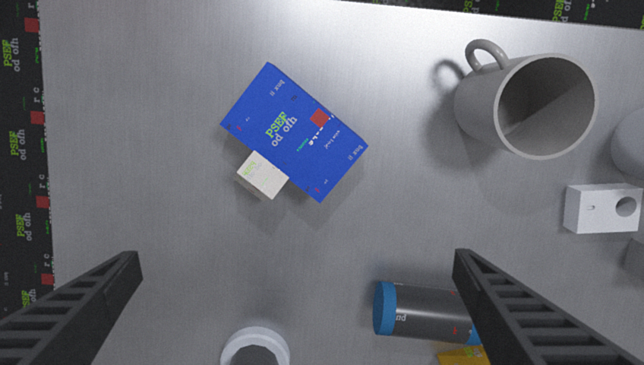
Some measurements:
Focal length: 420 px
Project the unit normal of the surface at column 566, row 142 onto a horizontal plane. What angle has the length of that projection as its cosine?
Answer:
About 1 deg.
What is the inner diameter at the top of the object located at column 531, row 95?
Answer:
About 8.7 cm.
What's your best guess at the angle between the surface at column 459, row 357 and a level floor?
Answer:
About 90 deg.
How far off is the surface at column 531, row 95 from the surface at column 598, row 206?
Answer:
About 15.3 cm.
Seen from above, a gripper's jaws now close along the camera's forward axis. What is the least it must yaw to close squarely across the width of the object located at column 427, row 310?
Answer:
About 8 deg.
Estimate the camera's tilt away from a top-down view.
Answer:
About 13 deg.
